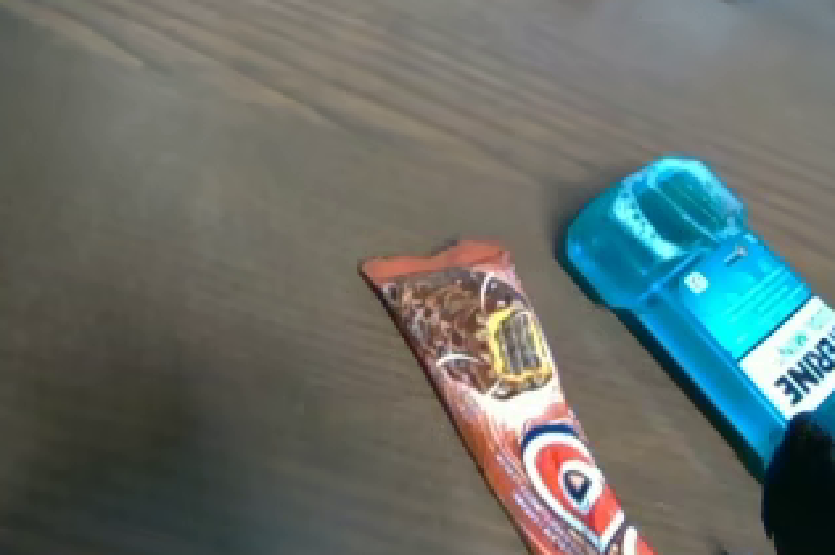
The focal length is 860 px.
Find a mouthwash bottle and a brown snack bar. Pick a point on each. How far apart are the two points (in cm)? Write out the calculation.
Mouthwash bottle: pixel (725, 313), depth ≈ 28.4 cm
Brown snack bar: pixel (455, 299), depth ≈ 26.6 cm
Gap in the image plane ≈ 9.2 cm
Depth gap = 28.4 - 26.6 = 1.8 cm
Straight-line distance = sqrt(gap in the image plane^2 + depth gap^2) = sqrt(9.2^2 + 1.8^2) = 9.4 cm
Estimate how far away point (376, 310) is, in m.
0.28
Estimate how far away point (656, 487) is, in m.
0.27
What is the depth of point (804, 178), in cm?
40.9
